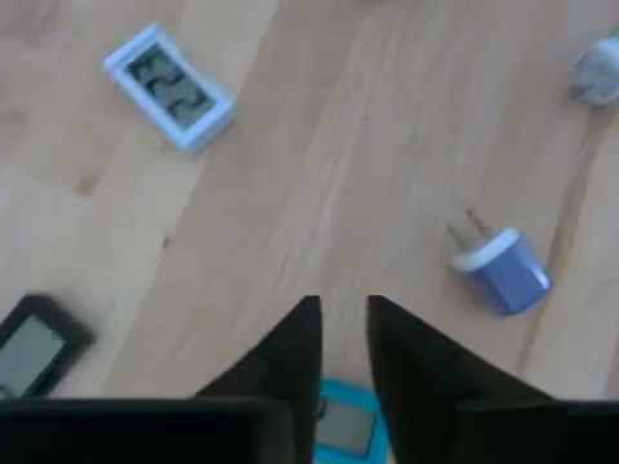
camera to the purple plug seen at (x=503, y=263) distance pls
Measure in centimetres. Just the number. 19.1
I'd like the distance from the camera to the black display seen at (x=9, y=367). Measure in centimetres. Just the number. 17.9
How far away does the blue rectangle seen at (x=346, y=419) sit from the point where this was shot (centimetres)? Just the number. 18.8
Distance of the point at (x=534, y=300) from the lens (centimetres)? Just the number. 18.9
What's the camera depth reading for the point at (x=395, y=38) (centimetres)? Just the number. 23.7
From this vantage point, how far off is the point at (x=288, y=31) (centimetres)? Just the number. 23.3
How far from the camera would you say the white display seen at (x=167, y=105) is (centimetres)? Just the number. 20.8
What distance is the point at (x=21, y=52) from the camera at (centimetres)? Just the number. 22.0
